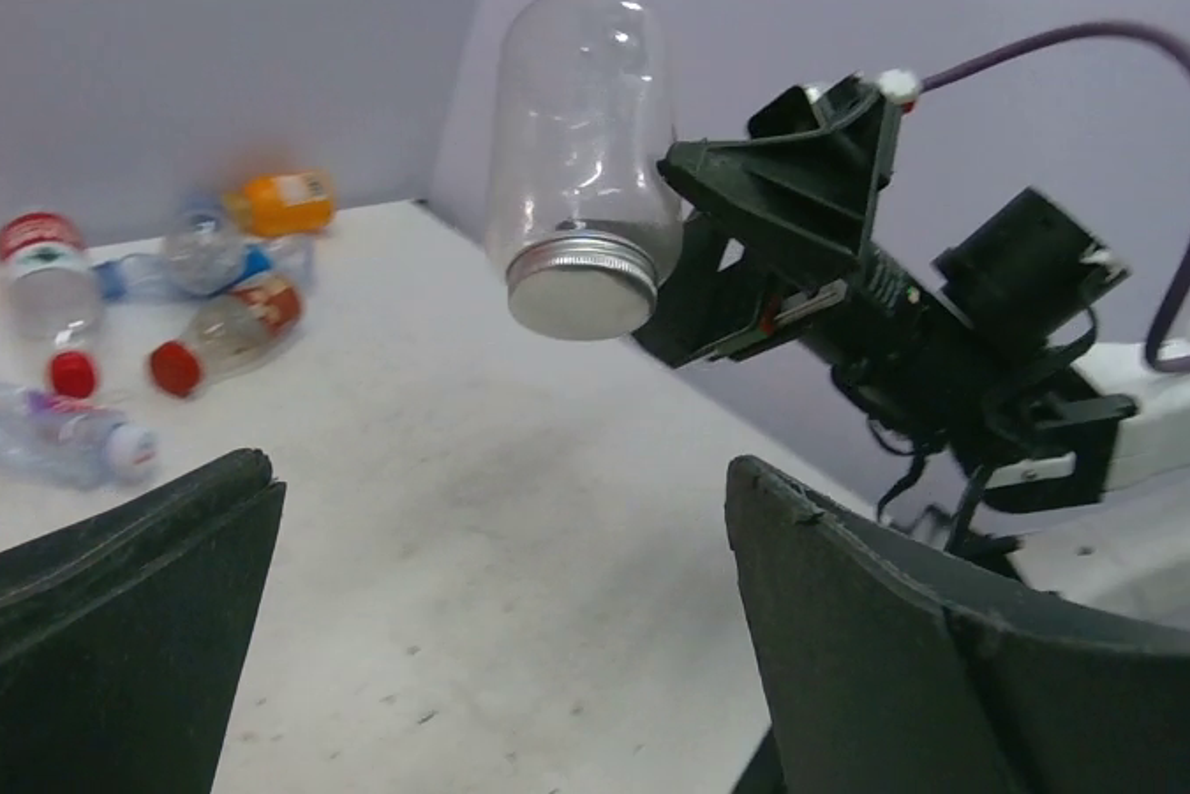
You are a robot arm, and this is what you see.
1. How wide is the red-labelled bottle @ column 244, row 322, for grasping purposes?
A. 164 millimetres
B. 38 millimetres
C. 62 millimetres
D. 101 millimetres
C
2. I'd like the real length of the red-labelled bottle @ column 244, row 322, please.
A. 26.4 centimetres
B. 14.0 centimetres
B
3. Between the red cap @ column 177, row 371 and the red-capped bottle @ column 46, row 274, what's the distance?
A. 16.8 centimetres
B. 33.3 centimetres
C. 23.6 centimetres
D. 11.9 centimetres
D
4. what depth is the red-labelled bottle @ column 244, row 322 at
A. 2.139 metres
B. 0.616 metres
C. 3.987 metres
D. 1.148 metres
B
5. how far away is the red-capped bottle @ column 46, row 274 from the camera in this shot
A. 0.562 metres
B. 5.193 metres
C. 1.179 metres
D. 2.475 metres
A
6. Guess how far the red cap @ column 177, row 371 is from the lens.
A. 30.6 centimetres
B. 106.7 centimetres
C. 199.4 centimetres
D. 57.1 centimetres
D
